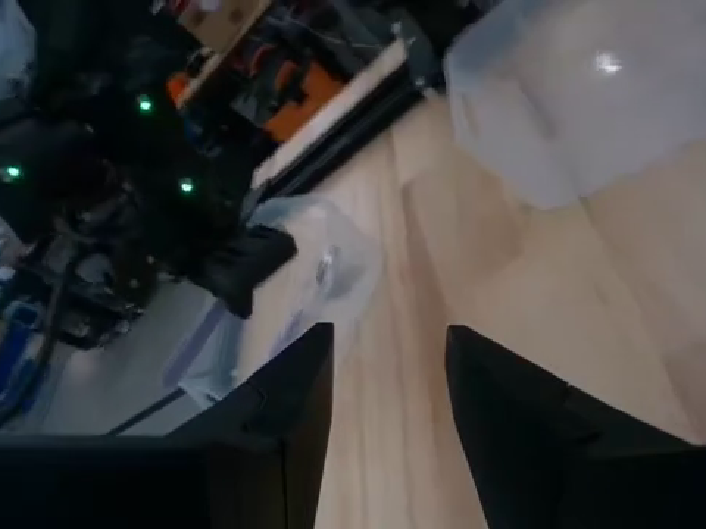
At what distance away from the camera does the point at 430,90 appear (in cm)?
49.8

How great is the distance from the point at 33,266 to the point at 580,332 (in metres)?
3.924

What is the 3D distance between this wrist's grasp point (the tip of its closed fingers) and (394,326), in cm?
26.5

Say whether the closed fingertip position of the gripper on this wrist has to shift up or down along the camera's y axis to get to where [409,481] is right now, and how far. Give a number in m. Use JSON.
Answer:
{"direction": "down", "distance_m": 0.114}

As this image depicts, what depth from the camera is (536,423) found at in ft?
0.216

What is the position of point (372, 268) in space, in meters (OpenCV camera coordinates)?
(0.018, 0.003, 0.428)

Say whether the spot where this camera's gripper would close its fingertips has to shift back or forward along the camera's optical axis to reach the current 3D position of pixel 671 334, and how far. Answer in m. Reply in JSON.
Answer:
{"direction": "forward", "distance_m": 0.120}

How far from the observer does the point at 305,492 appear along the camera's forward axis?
0.240 feet

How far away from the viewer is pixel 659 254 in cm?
25.3

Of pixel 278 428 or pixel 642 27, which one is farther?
pixel 642 27

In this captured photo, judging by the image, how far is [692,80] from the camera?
293mm

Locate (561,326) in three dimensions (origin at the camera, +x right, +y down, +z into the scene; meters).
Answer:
(0.120, 0.036, 0.272)

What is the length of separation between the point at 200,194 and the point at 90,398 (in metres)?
3.892

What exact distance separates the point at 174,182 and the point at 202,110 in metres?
2.778

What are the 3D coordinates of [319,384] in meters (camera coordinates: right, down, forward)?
(-0.006, 0.020, 0.081)

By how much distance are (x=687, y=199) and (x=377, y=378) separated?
227 millimetres

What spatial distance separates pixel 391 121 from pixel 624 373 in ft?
1.279

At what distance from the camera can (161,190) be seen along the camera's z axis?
31.3 cm

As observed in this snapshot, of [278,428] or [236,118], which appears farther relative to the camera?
[236,118]

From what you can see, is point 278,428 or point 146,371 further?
point 146,371

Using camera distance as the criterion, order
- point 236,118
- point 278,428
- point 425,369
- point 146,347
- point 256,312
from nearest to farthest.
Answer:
point 278,428
point 425,369
point 256,312
point 236,118
point 146,347

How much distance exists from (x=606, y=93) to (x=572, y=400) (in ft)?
1.106

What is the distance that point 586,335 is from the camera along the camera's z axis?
25.9cm

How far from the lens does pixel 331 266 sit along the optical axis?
1.553 feet

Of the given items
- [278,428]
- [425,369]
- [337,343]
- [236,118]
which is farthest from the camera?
[236,118]

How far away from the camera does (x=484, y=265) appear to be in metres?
0.338

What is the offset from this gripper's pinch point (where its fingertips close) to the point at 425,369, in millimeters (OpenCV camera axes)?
(40, 53, 219)
